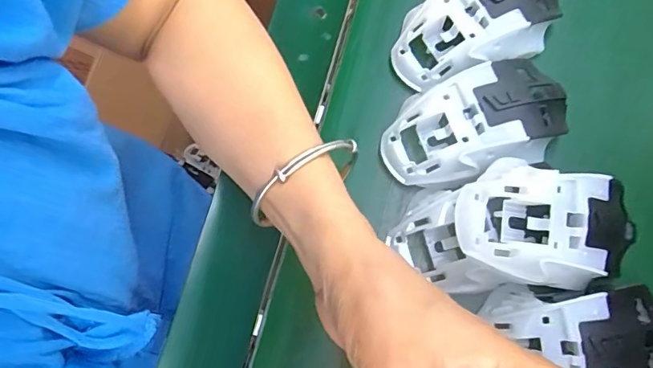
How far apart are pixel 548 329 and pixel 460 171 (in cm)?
9.8

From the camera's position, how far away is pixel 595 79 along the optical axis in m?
0.339

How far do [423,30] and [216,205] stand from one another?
0.574 feet

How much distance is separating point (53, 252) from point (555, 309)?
0.823 feet

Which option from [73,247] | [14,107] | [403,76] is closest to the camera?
[14,107]

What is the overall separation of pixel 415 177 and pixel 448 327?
119 millimetres

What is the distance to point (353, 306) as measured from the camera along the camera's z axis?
194 mm

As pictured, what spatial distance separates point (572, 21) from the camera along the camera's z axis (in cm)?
33.2

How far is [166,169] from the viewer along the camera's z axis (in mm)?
456

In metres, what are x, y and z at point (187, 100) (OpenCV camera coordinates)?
(-0.080, -0.048, 0.273)

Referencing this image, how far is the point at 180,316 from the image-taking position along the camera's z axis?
0.972 feet

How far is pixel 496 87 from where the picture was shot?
0.282 m

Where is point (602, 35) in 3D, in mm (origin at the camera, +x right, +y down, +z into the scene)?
(197, -106, 340)

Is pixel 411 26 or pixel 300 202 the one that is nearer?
pixel 300 202

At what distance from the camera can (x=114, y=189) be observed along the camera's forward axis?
0.873ft

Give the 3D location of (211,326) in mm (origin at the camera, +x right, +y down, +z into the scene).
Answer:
(-71, 88, 296)

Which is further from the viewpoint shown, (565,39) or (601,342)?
(565,39)

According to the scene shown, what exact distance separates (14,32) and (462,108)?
224 mm

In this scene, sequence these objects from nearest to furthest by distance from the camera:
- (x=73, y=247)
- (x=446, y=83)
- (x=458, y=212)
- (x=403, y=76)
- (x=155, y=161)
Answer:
1. (x=73, y=247)
2. (x=458, y=212)
3. (x=446, y=83)
4. (x=403, y=76)
5. (x=155, y=161)

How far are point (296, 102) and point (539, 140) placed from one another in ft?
0.481

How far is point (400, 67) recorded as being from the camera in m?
0.320

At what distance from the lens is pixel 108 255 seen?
0.861 feet

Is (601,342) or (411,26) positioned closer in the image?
(601,342)
